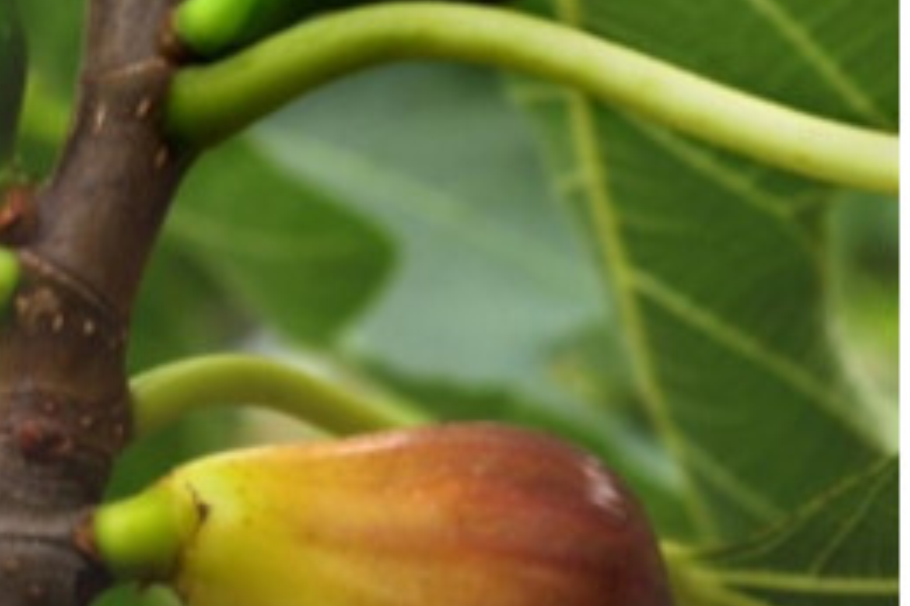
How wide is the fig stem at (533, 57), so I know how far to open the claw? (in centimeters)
0.6 cm

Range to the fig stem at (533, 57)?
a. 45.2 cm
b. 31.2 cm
a

